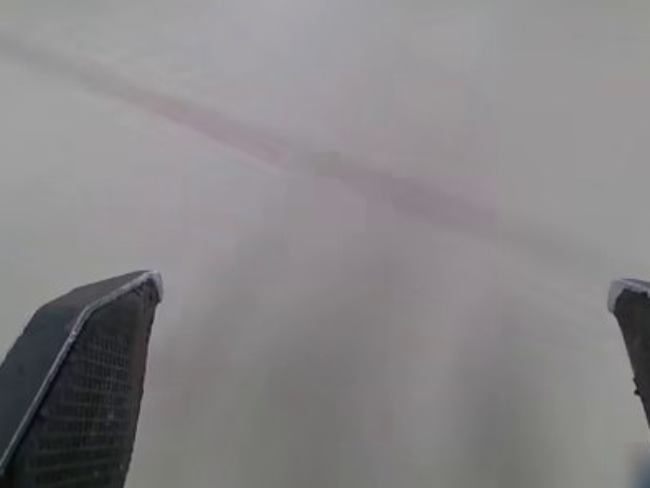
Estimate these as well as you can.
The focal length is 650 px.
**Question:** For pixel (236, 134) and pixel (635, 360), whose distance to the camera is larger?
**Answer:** pixel (236, 134)

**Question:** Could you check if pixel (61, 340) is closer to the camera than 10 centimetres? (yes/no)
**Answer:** yes

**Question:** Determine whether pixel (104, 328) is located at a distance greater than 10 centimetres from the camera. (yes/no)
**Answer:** no

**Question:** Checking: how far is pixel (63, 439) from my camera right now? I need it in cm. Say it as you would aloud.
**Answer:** six centimetres

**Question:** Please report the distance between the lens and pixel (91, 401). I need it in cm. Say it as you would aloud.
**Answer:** seven centimetres

